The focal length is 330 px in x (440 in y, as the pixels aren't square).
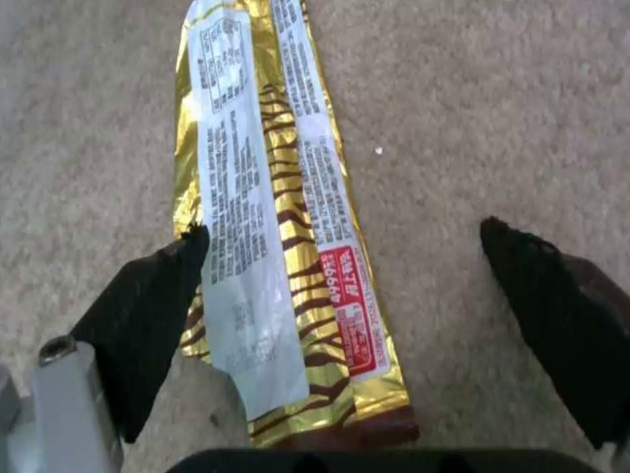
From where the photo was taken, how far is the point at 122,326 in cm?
7.7

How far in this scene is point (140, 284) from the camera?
0.287ft

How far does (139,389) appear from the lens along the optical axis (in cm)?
8.2

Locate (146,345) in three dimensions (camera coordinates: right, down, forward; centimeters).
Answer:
(-4.5, 2.2, 8.5)

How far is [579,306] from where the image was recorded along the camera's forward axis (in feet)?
0.26

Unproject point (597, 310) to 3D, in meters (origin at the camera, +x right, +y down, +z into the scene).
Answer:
(0.067, 0.013, 0.076)

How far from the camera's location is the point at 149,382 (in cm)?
8.6

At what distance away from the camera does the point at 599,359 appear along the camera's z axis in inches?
3.02

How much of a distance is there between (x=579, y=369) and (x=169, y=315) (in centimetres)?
11.2

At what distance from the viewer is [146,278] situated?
0.292 ft

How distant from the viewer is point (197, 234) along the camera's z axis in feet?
0.39

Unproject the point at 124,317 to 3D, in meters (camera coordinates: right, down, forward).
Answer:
(-0.047, 0.015, 0.079)

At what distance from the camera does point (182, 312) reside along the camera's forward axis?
104 mm
